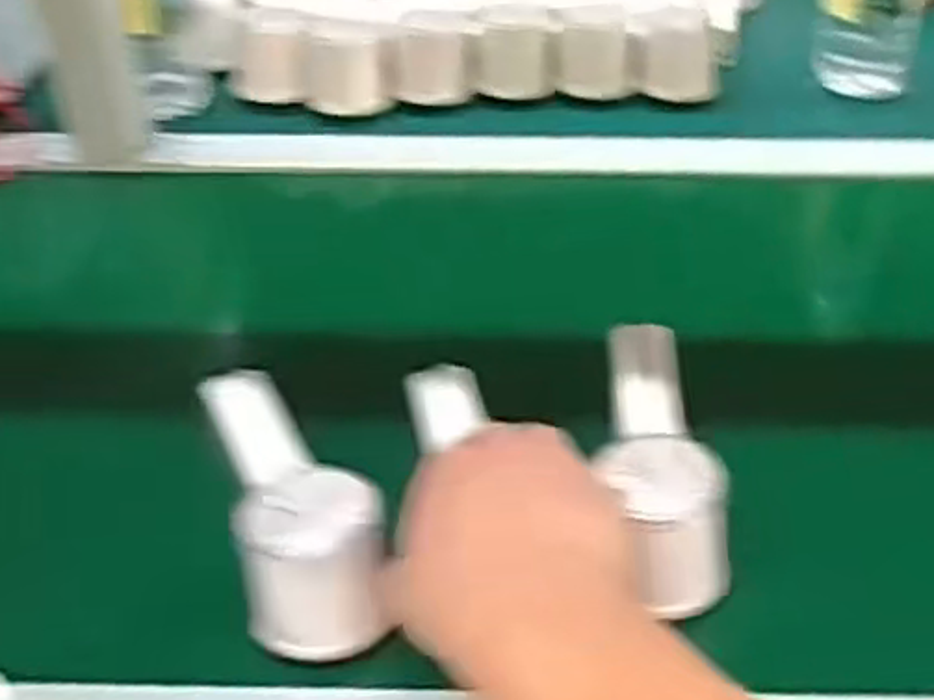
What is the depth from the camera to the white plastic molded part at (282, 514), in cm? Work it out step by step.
Edges: (263, 371), (324, 662)
True span across the view ≈ 13.0 cm
Span in the image = √((324 − 263)² + (662 − 371)²) = 297 px
Focal length ≈ 1220 px
Depth = focal length × true span ÷ span in the image = 1220 × 13.0 ÷ 297 = 53.4 cm
